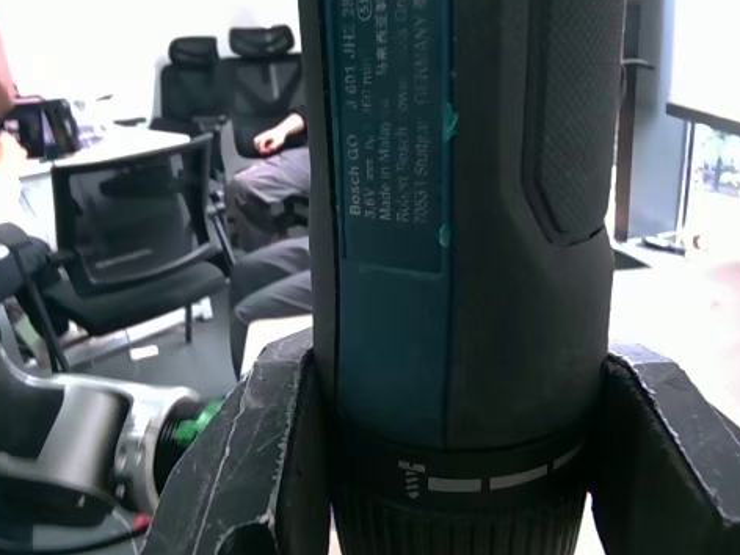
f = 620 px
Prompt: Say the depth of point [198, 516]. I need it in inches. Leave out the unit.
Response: 2.4

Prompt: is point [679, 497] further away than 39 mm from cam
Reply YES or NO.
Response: YES

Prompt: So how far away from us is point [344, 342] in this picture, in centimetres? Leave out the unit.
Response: 7.3

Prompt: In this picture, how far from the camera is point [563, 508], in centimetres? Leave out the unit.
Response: 7.9

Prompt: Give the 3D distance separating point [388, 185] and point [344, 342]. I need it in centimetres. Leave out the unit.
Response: 2.0

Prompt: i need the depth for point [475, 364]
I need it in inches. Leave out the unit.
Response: 2.6

